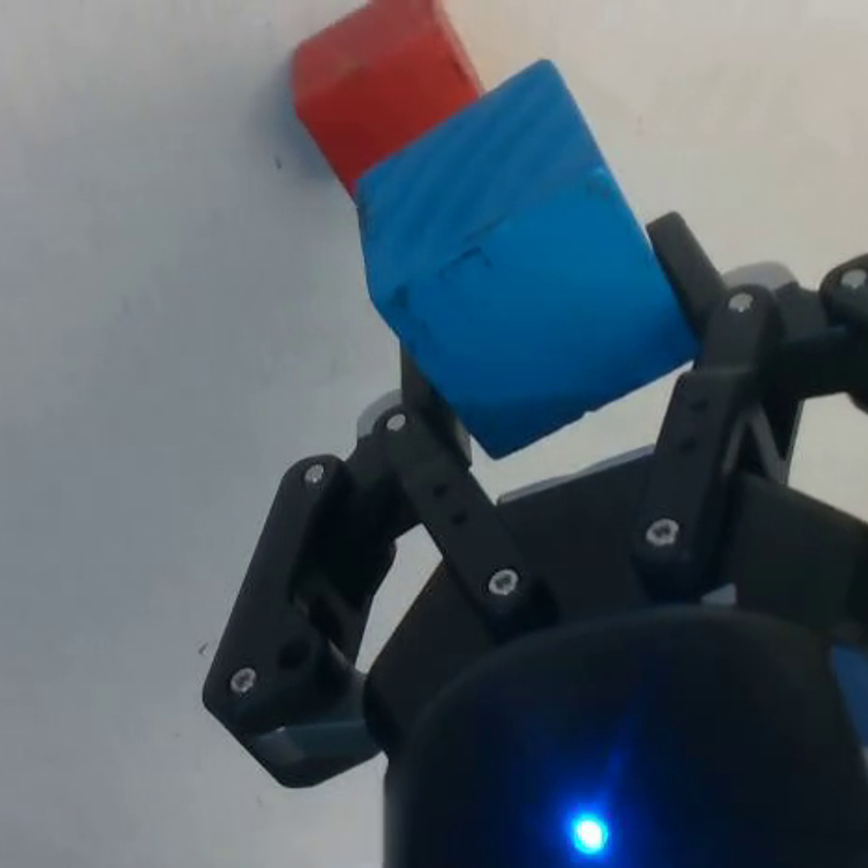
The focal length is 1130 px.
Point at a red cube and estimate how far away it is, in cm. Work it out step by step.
Location: (387, 73)
Endpoints: (309, 129), (455, 33)
Size in the image = √((455 − 309)² + (129 − 33)²) = 175 px
Actual size ≈ 5.1 cm
Distance = focal length × actual size / size in the image = 1130 × 5.1 / 175 = 32.9 cm
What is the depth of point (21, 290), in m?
0.42
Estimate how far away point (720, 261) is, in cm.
43.2
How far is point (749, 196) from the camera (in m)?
0.42
